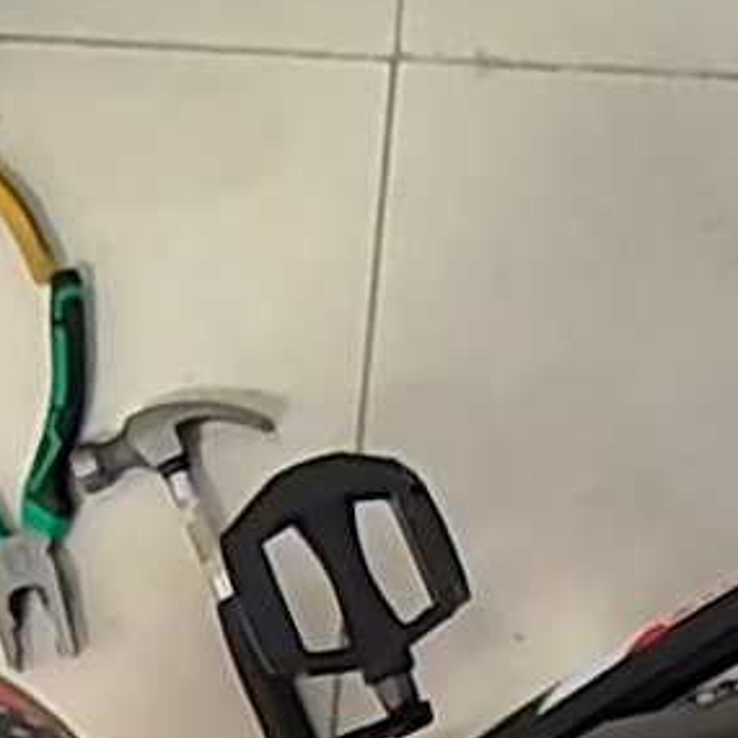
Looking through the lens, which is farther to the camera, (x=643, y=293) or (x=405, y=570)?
(x=643, y=293)

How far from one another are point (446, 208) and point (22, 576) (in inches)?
10.74

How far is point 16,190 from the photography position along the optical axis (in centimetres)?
84.2

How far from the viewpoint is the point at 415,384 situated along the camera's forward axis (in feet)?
2.621

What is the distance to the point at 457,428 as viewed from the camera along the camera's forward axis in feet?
2.574

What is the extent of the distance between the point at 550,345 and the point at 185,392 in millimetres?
181

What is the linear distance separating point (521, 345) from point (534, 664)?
0.506 feet

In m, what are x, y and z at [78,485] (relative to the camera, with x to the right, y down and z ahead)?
(-0.138, 0.056, 0.793)

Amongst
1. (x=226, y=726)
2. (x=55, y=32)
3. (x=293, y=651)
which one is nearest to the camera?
(x=293, y=651)

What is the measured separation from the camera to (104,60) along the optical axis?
0.861 m

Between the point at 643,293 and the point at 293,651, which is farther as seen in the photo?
the point at 643,293

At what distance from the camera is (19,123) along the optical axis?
85.2 cm

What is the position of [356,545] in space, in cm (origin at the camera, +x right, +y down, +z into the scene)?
(-0.5, 7.2, 66.8)

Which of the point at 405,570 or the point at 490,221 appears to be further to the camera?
the point at 490,221

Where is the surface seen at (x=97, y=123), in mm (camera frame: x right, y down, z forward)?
(-138, -125, 853)

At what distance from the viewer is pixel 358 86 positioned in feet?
2.757

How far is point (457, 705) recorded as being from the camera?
78.3cm

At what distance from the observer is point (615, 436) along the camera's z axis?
784 mm

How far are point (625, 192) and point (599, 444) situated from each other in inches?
5.10

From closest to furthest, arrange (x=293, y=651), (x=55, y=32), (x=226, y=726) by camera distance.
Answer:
(x=293, y=651) → (x=226, y=726) → (x=55, y=32)

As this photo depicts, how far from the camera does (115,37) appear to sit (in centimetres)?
86.3

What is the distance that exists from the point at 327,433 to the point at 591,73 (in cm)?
22.6

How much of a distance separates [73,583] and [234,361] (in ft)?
0.436
